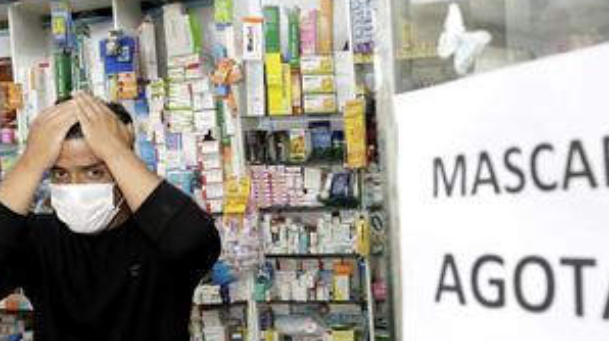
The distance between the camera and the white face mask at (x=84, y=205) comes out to 1.69 m.
